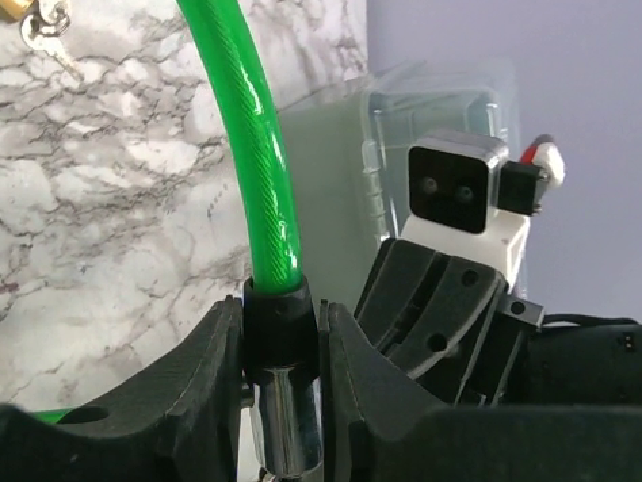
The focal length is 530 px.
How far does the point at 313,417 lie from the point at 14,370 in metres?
0.20

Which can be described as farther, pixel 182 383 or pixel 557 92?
pixel 557 92

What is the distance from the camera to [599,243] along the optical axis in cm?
69.6

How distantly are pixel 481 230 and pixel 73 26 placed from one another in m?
0.26

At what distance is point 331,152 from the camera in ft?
1.55

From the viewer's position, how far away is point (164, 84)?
384 mm

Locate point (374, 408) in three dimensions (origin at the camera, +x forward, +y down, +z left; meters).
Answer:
(0.077, 0.024, -0.008)

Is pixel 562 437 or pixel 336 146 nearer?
pixel 562 437

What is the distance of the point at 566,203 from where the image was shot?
0.71 meters

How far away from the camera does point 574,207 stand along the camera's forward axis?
707 mm

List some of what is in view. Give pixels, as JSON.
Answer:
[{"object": "green cable", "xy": [237, 106]}]

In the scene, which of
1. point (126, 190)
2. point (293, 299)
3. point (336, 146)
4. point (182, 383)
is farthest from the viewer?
point (336, 146)

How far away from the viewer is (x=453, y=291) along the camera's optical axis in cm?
22.3

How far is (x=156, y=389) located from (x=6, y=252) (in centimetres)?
23.0

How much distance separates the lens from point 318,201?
1.660ft

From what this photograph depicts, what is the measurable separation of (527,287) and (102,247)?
593 millimetres

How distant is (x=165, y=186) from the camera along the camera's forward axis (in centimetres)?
38.4

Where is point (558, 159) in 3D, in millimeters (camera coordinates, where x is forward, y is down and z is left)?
(257, -39, -114)
